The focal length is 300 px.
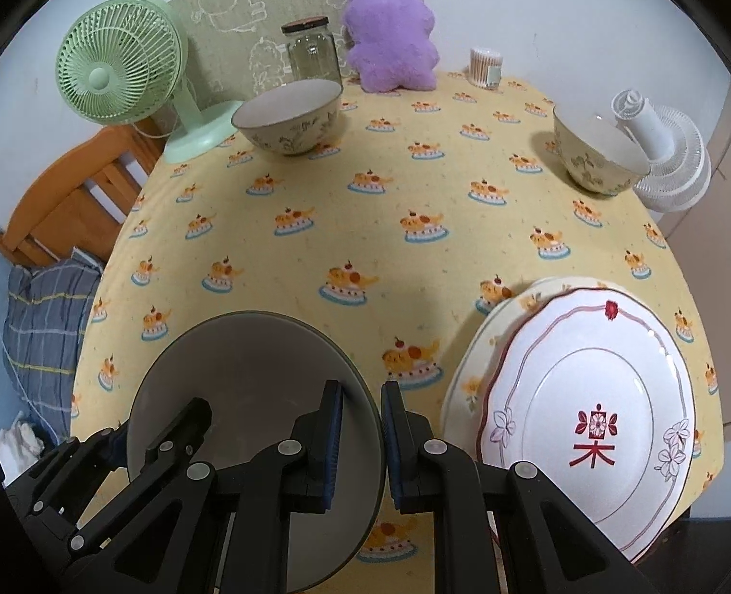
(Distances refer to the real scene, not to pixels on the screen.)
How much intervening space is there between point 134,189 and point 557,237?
82.8 cm

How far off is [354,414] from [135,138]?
2.216 feet

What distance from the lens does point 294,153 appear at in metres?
0.293

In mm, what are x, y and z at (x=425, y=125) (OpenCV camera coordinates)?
(76, -217, 323)

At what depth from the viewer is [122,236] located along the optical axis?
29.7 cm

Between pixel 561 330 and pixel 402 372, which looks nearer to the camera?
pixel 561 330

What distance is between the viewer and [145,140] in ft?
1.387

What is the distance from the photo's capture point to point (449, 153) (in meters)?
0.291

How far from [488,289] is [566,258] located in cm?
8.9

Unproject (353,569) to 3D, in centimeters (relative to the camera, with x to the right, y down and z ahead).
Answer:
(-0.6, 16.7, 12.5)

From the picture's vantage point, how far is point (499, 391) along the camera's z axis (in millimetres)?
126

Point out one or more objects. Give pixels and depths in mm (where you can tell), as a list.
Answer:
- cream floral plate (468, 395): 138 mm
- white fan (669, 154)
- glass jar (311, 49)

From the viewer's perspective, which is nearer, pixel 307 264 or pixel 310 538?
pixel 310 538

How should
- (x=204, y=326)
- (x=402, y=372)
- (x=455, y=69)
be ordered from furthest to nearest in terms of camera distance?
1. (x=455, y=69)
2. (x=402, y=372)
3. (x=204, y=326)

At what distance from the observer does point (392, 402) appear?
0.098 meters

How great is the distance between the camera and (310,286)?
0.226 m

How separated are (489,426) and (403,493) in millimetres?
75

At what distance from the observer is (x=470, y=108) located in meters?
0.343
